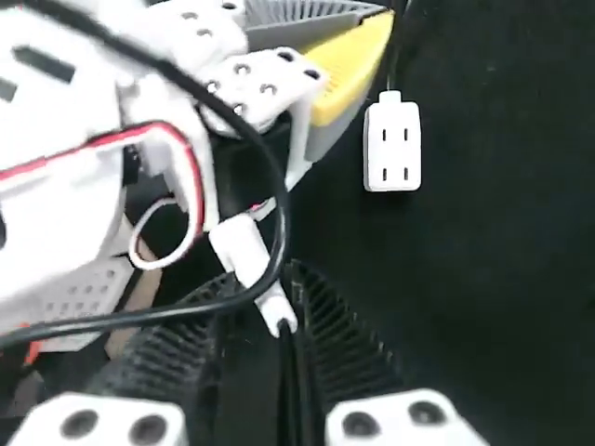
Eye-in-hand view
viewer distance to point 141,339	3.7 in
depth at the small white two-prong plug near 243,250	5.1 in
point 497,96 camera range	9.8 in
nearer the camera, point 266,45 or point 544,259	point 266,45
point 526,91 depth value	9.8 in
